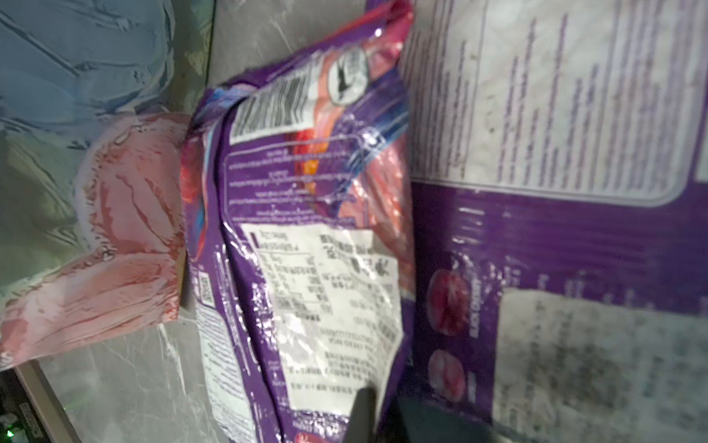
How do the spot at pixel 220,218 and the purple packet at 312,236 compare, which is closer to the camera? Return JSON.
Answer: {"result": "purple packet at 312,236"}
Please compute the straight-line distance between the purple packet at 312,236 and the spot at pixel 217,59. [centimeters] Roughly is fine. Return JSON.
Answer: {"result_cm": 12}
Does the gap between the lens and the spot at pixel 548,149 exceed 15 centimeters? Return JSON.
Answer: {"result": false}
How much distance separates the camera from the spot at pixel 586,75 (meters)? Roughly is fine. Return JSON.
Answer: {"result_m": 0.06}
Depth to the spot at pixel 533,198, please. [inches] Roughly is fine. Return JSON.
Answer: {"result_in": 3}
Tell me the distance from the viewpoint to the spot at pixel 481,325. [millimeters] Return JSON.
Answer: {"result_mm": 80}
